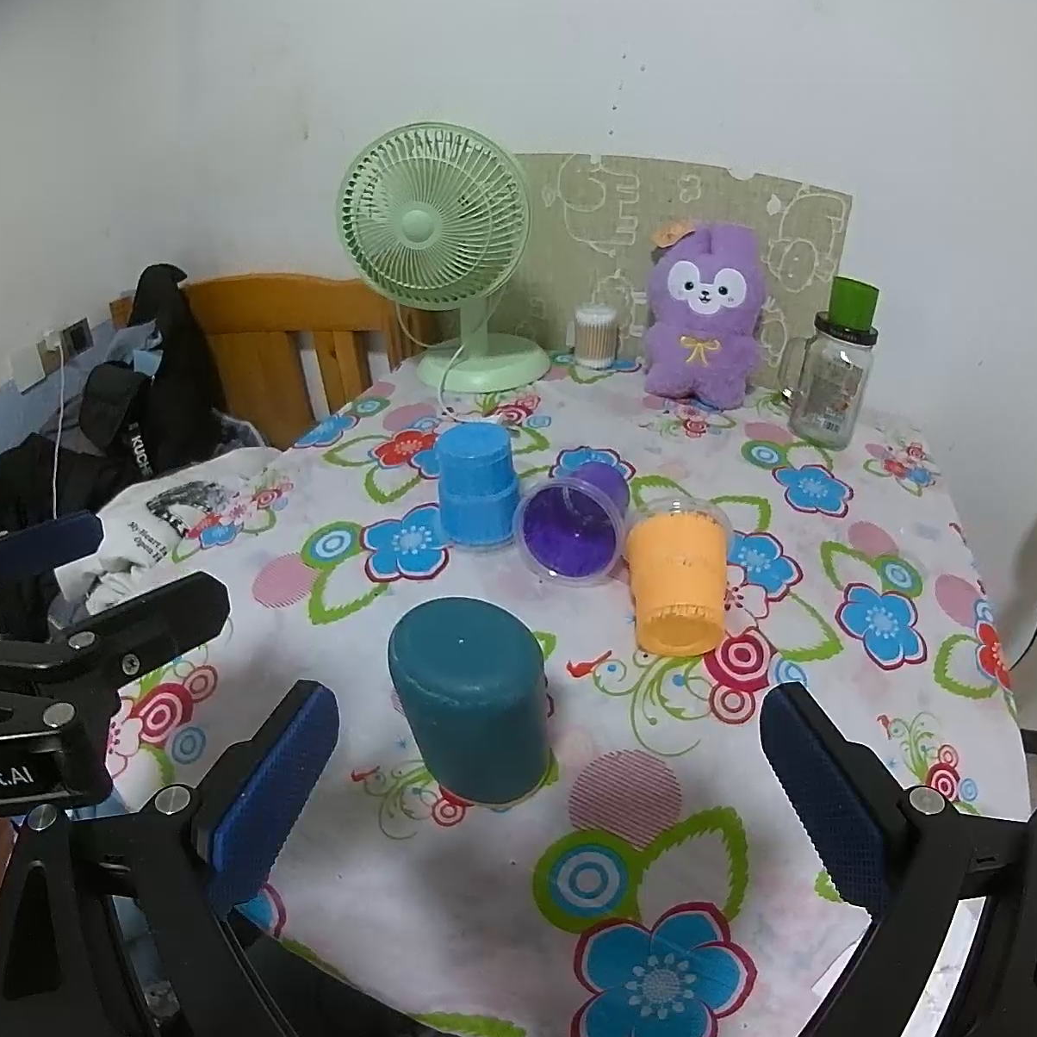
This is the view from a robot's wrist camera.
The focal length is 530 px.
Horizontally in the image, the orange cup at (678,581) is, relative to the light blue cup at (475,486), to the right.
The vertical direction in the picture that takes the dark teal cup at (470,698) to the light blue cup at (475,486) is up.
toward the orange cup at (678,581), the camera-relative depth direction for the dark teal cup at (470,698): farther
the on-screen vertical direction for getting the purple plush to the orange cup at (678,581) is down
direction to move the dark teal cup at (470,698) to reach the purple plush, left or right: right
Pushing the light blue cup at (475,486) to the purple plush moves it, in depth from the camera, farther
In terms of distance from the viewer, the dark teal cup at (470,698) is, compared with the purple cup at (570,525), closer.
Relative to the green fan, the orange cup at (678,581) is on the right in the image.
